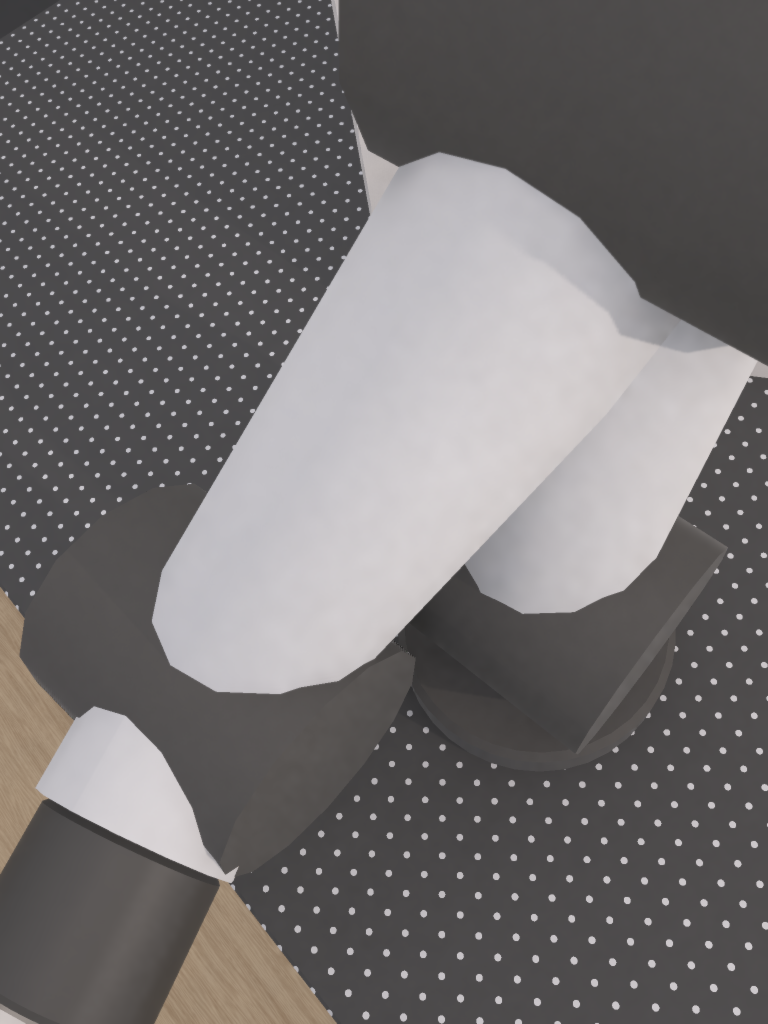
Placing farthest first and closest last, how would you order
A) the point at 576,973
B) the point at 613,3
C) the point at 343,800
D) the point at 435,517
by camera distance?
the point at 343,800 → the point at 576,973 → the point at 435,517 → the point at 613,3

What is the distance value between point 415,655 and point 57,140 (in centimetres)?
53.4

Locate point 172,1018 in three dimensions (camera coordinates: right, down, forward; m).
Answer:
(-0.274, 0.656, 1.127)

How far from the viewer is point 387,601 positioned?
0.877 feet

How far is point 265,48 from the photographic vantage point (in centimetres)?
72.3

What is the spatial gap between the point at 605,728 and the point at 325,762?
15.5 cm

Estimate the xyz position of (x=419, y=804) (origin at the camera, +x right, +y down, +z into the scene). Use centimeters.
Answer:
(1.8, 15.1, 45.0)

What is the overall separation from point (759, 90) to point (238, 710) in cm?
23.4

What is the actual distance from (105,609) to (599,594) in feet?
0.599

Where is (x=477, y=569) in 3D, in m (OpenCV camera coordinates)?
(0.036, 0.022, 0.338)

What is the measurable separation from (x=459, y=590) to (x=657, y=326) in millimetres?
172

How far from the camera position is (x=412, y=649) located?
0.450m

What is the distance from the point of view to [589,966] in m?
0.409

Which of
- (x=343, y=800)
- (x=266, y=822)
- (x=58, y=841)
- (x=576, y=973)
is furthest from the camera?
(x=343, y=800)

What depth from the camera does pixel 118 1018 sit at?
29.0cm

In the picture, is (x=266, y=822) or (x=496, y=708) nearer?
(x=266, y=822)

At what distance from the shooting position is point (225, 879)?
0.319m

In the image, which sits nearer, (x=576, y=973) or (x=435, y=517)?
(x=435, y=517)

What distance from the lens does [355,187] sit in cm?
64.3

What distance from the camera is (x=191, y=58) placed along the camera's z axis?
2.390ft

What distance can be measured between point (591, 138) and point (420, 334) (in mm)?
60

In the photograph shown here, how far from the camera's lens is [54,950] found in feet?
0.934
